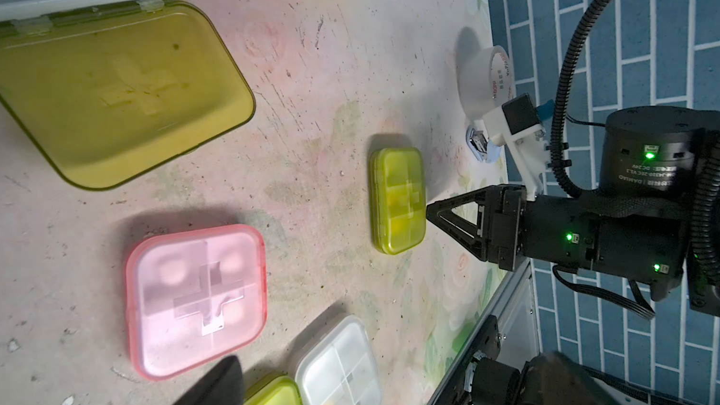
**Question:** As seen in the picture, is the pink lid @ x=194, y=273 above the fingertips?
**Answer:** yes

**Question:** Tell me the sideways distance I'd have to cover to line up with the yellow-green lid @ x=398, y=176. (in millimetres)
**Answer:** right 6 mm

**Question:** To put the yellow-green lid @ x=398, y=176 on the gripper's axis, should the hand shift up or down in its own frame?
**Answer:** down

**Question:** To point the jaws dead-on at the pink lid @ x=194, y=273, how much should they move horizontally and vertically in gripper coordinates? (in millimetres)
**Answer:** left 110 mm / down 37 mm

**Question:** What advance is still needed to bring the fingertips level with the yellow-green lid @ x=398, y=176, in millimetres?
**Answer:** 220 mm

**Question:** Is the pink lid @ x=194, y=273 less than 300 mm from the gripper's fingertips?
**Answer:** yes

